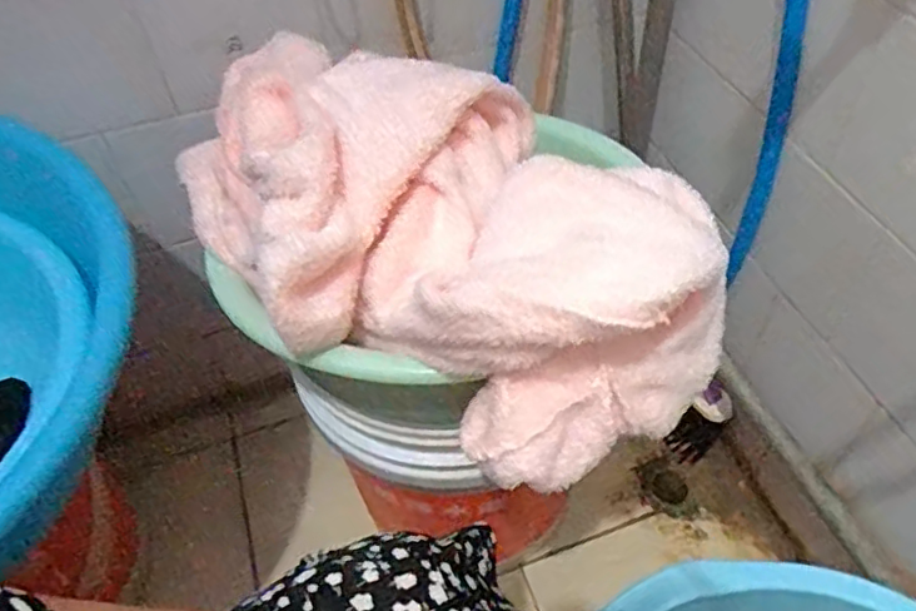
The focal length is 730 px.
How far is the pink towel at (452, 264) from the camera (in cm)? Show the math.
Edges: (218, 98), (716, 372)
Actual size ≈ 37.5 cm
Size in pixels = √((716 - 218)² + (372 - 98)²) = 568 px
Depth = focal length × actual size / size in pixels = 730 × 37.5 / 568 = 48.2 cm
